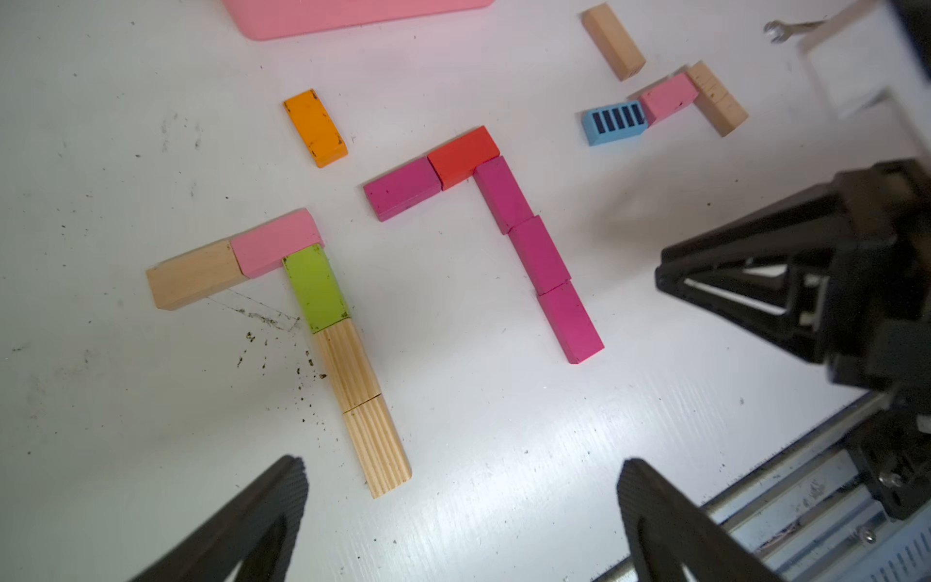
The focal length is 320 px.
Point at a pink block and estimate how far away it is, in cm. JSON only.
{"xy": [286, 235], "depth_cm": 25.1}
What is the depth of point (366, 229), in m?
0.273
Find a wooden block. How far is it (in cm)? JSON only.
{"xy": [199, 273], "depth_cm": 23.8}
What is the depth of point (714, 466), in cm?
27.2
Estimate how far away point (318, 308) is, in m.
0.242
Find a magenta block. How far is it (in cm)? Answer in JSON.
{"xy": [492, 174], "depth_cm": 28.2}
